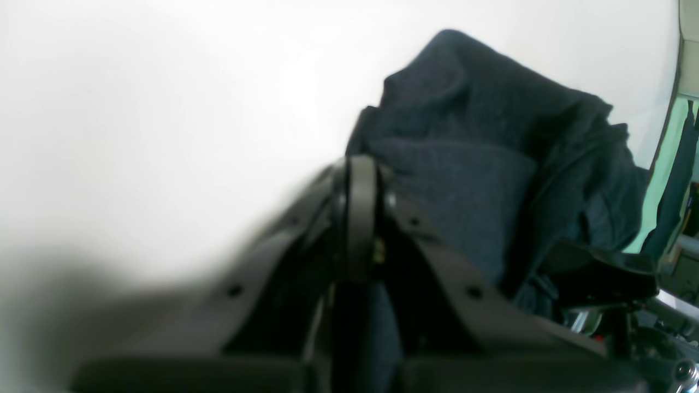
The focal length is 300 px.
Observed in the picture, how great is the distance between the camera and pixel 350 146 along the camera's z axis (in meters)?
0.12

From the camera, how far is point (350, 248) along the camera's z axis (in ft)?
0.33

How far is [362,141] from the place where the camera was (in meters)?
0.12

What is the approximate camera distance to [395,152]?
0.12 m

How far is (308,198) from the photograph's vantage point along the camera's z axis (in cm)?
9.9

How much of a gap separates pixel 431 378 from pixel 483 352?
0.059 feet

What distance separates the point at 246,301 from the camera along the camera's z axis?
0.06m

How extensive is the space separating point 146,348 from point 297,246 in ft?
0.12

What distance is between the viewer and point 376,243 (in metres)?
0.10

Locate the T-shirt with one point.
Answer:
(491, 137)

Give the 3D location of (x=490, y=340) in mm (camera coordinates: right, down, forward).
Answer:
(24, 25, 53)

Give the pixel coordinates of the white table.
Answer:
(164,109)

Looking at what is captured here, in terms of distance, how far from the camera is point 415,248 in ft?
0.26

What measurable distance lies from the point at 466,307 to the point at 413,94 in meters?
0.09

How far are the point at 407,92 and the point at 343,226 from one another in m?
0.07

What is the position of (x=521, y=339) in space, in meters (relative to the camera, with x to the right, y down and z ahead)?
(0.030, 0.026, 0.054)
